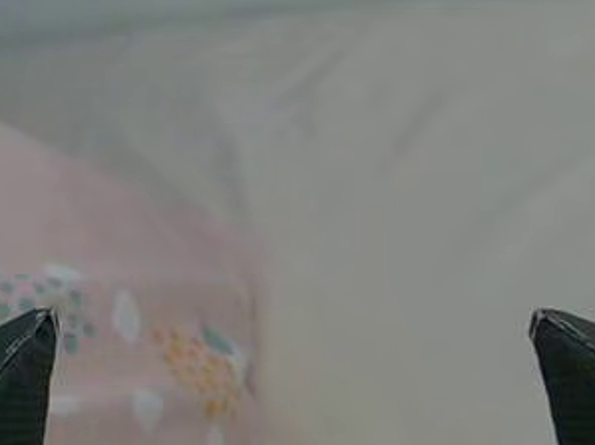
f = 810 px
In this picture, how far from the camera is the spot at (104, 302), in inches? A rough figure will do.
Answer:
The camera is 13in from the spot at (104, 302).
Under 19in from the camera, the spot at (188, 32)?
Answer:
no
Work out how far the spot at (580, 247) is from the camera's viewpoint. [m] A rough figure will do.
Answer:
It's roughly 0.56m from the lens.
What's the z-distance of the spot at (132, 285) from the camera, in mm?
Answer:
362mm from the camera.
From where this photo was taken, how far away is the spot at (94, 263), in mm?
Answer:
Close to 353mm.
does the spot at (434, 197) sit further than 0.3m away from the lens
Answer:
yes
